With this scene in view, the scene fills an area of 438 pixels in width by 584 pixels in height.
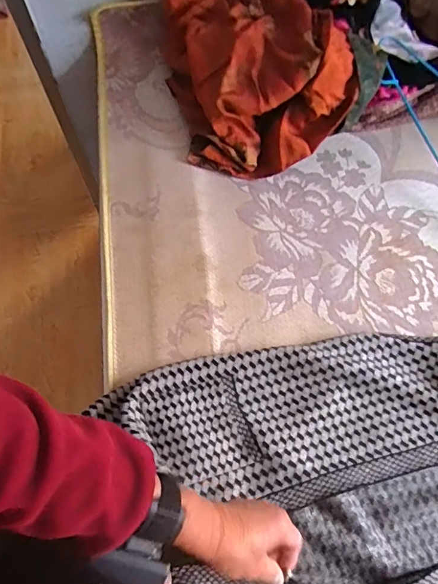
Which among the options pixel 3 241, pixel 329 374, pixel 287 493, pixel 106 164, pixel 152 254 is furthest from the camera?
pixel 3 241

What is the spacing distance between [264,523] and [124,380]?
29.5cm

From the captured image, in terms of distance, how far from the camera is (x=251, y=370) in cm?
62.7

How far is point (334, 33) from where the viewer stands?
753mm

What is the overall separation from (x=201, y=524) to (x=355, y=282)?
1.541 ft

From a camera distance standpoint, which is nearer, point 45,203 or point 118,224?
point 118,224

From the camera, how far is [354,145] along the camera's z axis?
0.867 metres

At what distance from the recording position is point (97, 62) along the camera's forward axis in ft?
3.183

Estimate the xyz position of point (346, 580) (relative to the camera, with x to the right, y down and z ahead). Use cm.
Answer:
(15.0, 33.8, 49.1)

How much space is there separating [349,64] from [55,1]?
527 millimetres

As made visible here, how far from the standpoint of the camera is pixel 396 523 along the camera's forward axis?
1.735ft

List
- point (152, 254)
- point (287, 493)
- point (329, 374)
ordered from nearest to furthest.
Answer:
point (287, 493), point (329, 374), point (152, 254)

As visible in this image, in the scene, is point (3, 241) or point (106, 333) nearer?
point (106, 333)

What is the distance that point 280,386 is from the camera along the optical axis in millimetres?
622

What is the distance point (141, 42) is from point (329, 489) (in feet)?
2.893

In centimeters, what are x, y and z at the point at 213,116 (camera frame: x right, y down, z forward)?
(-0.7, -27.8, 78.3)

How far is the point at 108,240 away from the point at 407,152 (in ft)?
1.805

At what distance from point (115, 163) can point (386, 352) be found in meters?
0.549

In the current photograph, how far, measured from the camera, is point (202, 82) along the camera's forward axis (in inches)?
31.44

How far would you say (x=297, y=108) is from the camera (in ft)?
2.590

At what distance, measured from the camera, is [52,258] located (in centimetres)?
158.0

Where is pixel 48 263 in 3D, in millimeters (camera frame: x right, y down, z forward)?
(-574, -87, 1575)

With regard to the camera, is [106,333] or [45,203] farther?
[45,203]
